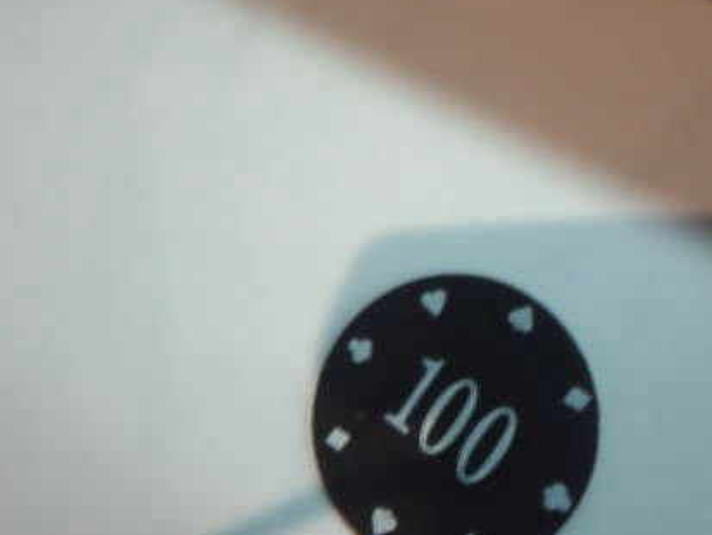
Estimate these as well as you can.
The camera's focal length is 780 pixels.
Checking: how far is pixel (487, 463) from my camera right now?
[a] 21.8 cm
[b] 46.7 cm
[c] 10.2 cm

c

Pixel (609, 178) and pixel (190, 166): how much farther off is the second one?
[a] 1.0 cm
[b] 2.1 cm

b

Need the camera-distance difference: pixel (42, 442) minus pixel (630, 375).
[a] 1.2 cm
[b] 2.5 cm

b

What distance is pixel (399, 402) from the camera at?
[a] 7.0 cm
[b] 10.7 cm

b

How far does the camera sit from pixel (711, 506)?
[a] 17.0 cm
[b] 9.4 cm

b

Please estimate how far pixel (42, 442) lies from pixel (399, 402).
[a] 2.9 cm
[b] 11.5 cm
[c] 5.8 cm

c

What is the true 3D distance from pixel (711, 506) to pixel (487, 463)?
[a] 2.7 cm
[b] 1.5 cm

a

